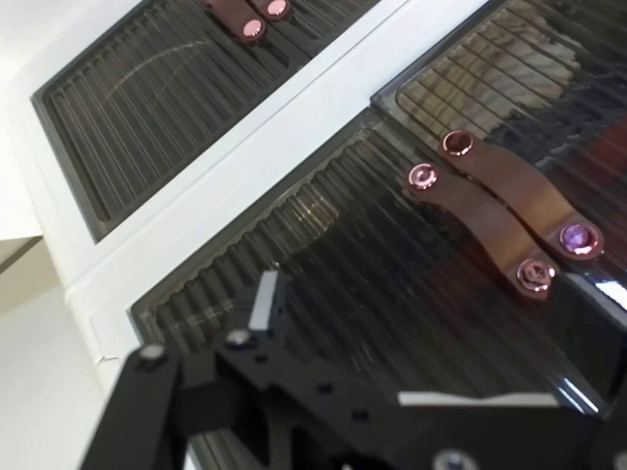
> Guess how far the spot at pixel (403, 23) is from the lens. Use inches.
12 inches
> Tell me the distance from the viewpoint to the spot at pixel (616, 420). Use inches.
3 inches
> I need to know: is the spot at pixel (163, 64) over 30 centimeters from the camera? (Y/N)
Y
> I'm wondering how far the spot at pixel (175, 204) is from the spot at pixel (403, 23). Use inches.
7 inches
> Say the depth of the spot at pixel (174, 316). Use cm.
29 centimeters
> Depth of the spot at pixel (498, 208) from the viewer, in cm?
23 centimeters
